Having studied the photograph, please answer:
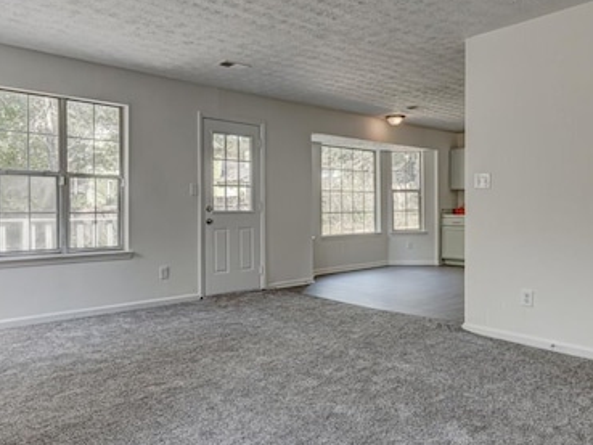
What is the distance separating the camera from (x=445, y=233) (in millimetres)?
8830

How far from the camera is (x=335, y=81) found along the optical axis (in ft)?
17.5

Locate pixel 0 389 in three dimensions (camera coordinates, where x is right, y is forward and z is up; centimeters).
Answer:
(-172, 276, -97)

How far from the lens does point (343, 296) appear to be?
568cm

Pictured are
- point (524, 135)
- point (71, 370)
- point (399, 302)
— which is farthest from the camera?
point (399, 302)

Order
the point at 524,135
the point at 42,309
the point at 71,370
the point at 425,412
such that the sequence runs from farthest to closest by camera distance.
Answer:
the point at 42,309
the point at 524,135
the point at 71,370
the point at 425,412

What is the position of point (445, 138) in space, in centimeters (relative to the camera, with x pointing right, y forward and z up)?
(271, 887, 152)

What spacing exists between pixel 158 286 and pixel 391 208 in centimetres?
489

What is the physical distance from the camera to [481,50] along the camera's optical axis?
155 inches

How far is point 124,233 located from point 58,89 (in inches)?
59.3

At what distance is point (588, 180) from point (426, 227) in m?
5.50

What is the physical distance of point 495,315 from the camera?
3895 mm

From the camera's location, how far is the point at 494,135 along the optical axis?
387 cm

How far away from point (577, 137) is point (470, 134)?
2.67 ft

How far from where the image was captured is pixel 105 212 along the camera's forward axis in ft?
15.7

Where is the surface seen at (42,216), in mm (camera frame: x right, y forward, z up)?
(-2354, 4398, 61)

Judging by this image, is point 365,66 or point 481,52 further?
point 365,66

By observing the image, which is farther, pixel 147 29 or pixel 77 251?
pixel 77 251

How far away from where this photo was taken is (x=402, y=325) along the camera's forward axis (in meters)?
4.26

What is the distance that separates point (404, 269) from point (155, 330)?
5072 mm

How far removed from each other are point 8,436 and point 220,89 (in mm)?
4278

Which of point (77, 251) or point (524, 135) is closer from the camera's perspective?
point (524, 135)

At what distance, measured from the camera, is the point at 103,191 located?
476cm
